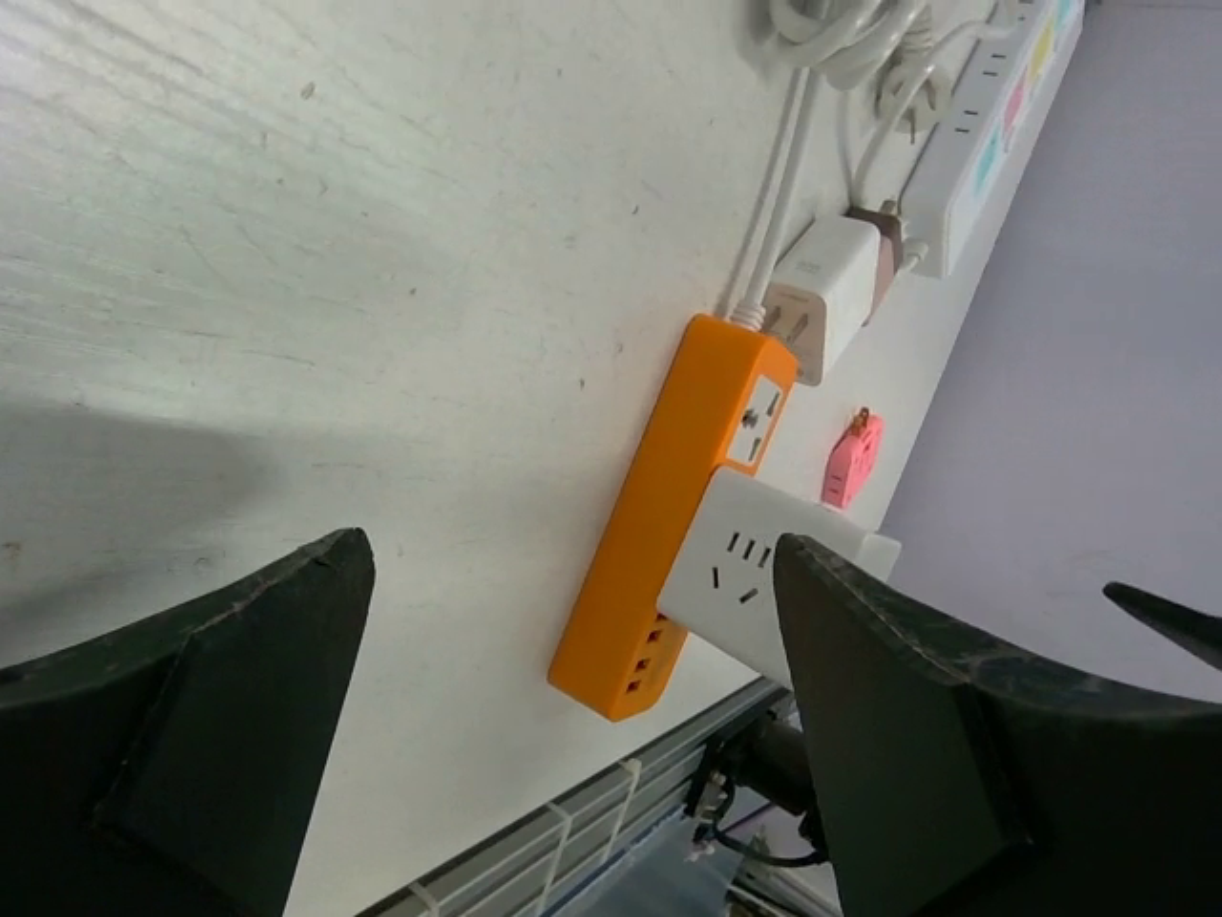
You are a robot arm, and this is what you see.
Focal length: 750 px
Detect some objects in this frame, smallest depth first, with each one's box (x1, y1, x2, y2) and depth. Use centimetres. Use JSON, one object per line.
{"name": "white plug adapter", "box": [657, 468, 899, 686], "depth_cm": 26.4}
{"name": "orange power strip", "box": [548, 315, 798, 720], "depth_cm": 27.4}
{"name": "white plug adapter", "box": [762, 216, 882, 386], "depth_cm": 30.8}
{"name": "white power strip", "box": [901, 0, 1083, 279], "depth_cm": 43.1}
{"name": "pink plug adapter", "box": [821, 409, 884, 508], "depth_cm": 52.7}

